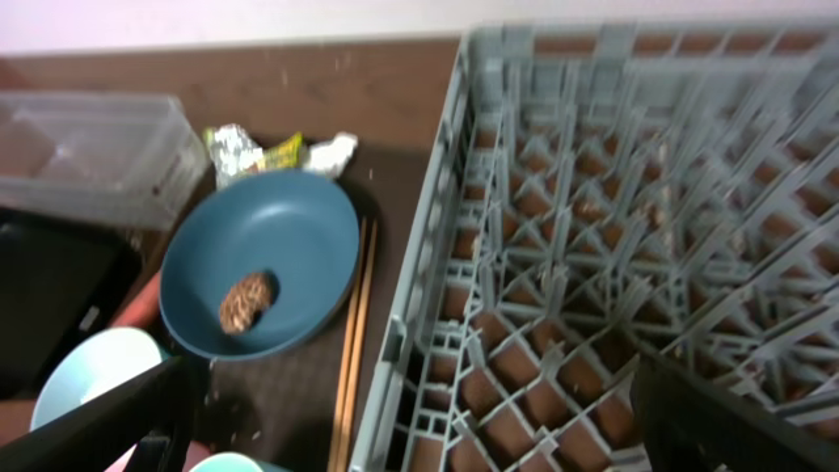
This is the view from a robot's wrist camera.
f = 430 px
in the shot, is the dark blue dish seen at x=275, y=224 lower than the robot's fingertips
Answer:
No.
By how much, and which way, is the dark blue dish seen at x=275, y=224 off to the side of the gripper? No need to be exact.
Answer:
Lining my fingers up with the dark blue dish seen at x=275, y=224 takes a sideways move of 16 cm to the left.
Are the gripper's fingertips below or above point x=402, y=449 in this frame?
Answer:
The gripper's fingertips appear above point x=402, y=449 in the frame.
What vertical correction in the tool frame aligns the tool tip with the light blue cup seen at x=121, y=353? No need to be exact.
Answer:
The up/down move of the end effector in its own frame that lines it up with the light blue cup seen at x=121, y=353 is 19 cm down.
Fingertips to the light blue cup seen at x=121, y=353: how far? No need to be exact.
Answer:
Distance from the claw tips to the light blue cup seen at x=121, y=353 is estimated at 41 cm.
